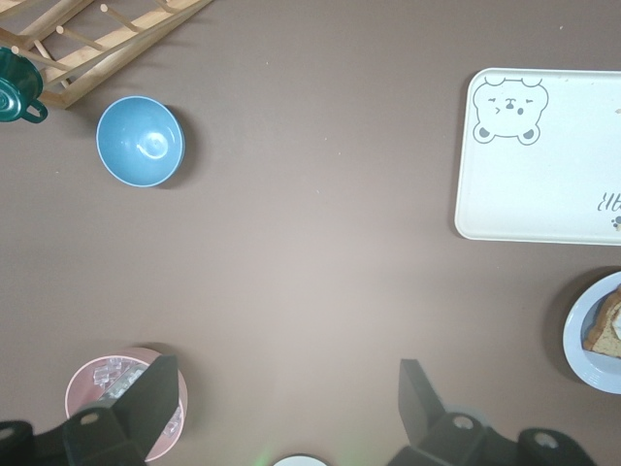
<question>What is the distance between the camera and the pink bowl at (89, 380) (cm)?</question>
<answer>About 63.6 cm from the camera.</answer>
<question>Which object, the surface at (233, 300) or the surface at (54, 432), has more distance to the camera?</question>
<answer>The surface at (233, 300) is deeper.</answer>
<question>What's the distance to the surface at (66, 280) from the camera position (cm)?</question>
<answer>Depth: 67.4 cm.</answer>
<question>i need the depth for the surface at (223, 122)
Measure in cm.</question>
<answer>61.2 cm or so.</answer>
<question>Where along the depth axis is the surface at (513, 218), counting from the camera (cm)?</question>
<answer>Roughly 61.3 cm.</answer>
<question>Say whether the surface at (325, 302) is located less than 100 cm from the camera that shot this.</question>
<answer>yes</answer>
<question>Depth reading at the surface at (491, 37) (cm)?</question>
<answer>Close to 56.8 cm.</answer>
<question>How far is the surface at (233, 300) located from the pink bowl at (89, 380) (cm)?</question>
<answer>Looks like 27.5 cm.</answer>
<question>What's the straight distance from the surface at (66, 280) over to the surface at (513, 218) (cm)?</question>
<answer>It comes to 78.4 cm.</answer>
